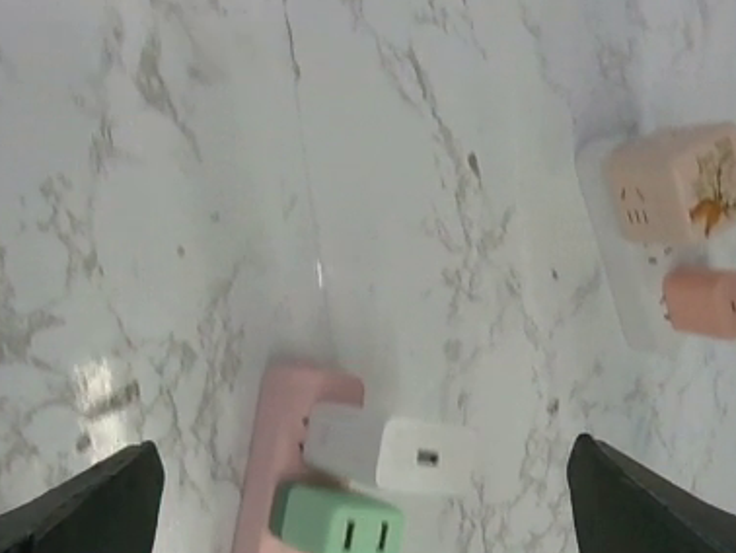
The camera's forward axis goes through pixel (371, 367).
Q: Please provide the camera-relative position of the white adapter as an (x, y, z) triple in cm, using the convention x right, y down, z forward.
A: [0.1, 3.4, 30.9]
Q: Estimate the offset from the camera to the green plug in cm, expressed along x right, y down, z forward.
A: [-1.1, 6.6, 31.3]
